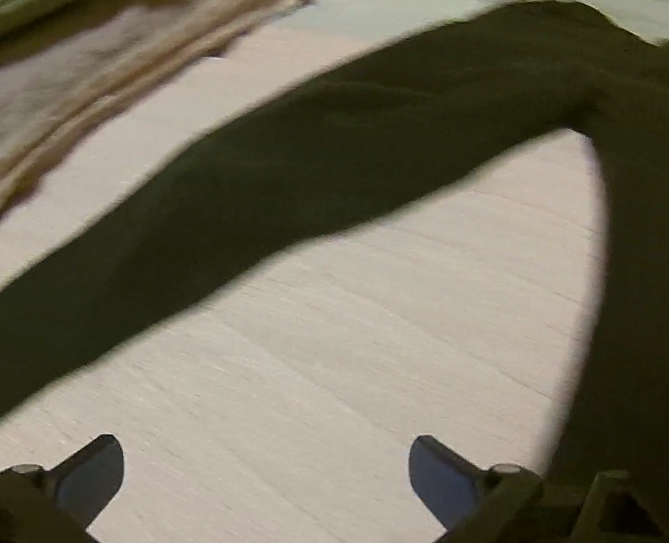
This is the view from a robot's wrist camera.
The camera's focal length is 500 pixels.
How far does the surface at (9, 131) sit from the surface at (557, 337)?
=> 55.0 cm
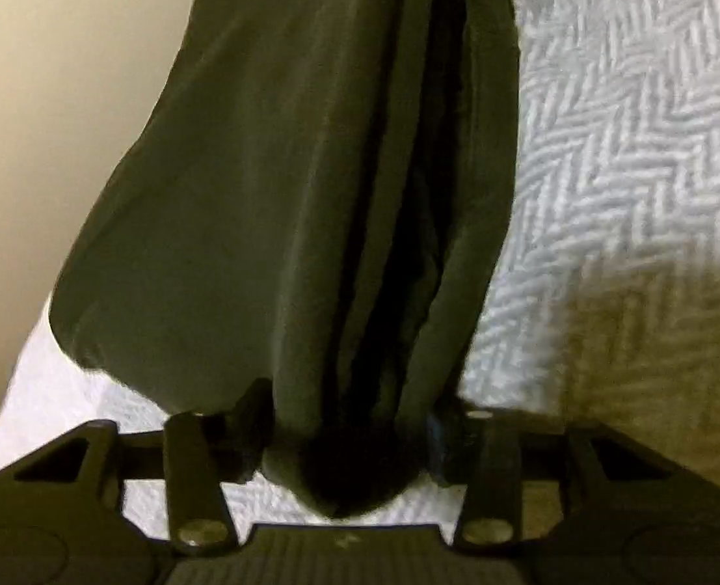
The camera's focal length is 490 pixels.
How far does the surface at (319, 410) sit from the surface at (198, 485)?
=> 5.1 cm
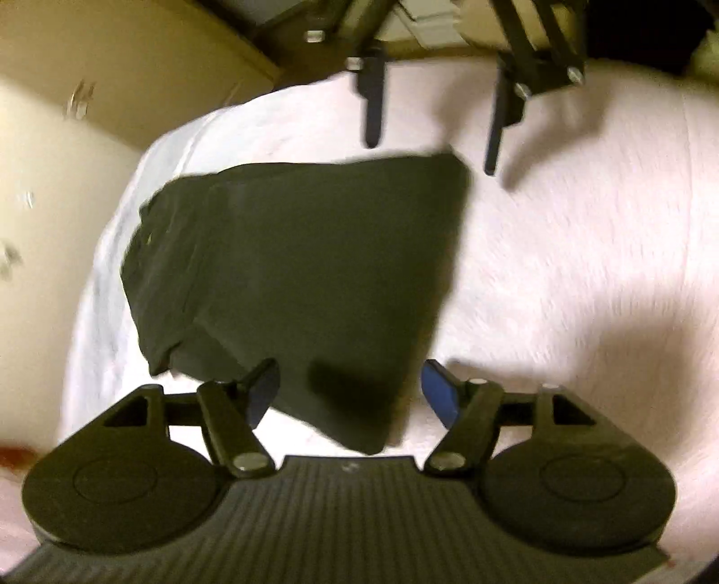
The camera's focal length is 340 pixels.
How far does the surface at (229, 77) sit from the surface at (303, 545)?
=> 217.2 cm
